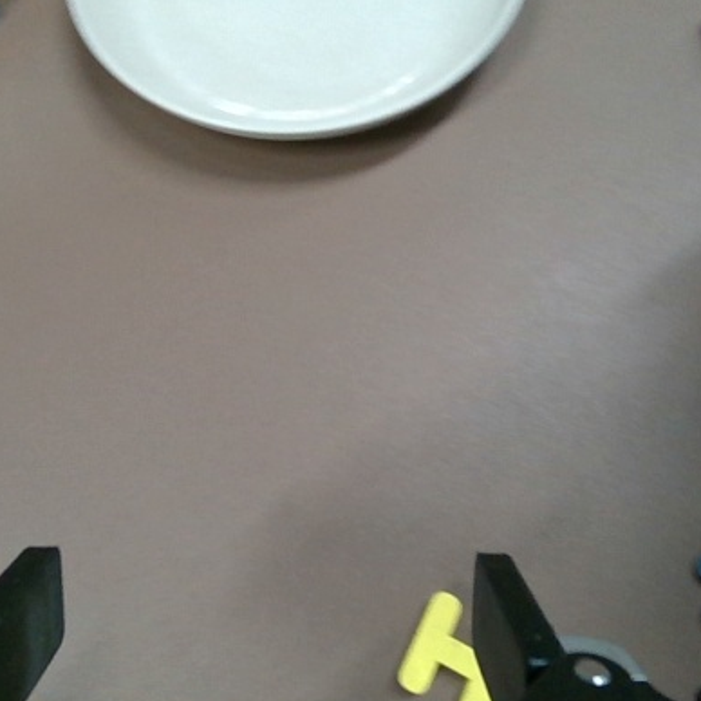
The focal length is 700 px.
<question>Relative to the hand, does the yellow letter near (438, 645) fall on the left or right? Tell me briefly.</question>
<answer>For the yellow letter near (438, 645), it's right.</answer>
<question>What vertical offset, in the gripper frame, lies between the yellow letter near (438, 645) and the gripper's approach axis, in cm? Tell me briefly.</question>
<answer>A correction of 4.4 centimetres down.</answer>
<question>how far ahead of the gripper tips is the yellow letter near (438, 645) along its axis
(in cm) Tell me briefly.</question>
<answer>5.2 centimetres ahead.</answer>
